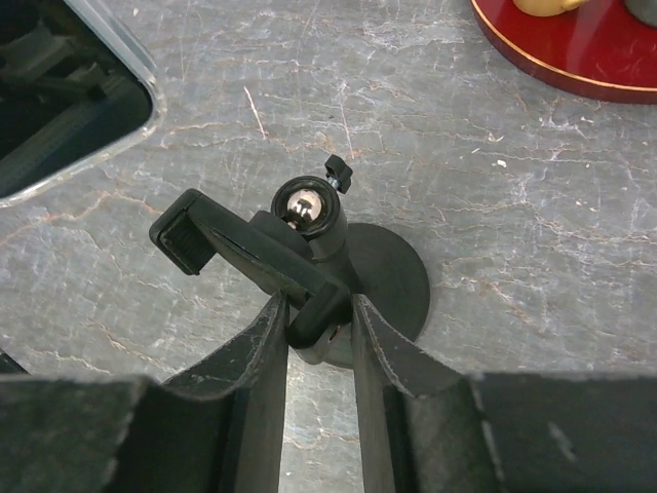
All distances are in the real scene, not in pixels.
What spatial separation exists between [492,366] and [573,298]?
0.076 meters

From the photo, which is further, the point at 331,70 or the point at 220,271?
the point at 331,70

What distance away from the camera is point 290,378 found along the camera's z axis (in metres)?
0.306

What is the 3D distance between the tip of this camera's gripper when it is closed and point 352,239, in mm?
171

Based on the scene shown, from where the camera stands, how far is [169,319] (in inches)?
13.46

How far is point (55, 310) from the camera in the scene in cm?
36.8

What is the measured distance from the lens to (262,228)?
0.475ft

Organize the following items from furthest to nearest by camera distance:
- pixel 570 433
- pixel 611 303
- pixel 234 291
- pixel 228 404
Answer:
1. pixel 234 291
2. pixel 611 303
3. pixel 228 404
4. pixel 570 433

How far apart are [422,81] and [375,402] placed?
1.136 feet

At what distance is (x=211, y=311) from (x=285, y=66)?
25.1 cm

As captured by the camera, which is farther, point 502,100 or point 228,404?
point 502,100

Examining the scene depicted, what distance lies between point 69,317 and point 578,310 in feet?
1.383

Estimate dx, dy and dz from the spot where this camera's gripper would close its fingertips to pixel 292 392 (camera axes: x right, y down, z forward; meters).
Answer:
(-0.024, 0.089, 0.154)

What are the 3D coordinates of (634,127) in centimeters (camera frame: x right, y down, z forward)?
(24.2, -9.4, 31.1)

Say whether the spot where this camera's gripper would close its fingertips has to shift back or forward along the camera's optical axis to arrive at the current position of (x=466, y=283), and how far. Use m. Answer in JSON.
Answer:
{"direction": "forward", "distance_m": 0.153}

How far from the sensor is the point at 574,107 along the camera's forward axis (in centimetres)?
32.7

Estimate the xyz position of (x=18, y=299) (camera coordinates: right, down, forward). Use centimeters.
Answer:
(-29.5, 5.0, 38.1)

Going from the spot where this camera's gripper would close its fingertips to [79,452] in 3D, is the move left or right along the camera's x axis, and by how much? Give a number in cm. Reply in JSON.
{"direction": "left", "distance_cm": 1.8}

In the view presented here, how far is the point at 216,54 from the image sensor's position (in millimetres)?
426

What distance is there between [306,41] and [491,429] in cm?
43.7

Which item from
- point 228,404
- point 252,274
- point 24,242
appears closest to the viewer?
point 228,404

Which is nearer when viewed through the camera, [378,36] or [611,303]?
[611,303]

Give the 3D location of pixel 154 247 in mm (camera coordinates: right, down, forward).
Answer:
(-158, 0, 368)

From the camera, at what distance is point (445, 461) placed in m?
0.045

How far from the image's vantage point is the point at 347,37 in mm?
397

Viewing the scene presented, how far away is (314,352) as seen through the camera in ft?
0.434

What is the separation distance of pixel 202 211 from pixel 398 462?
11.2 centimetres
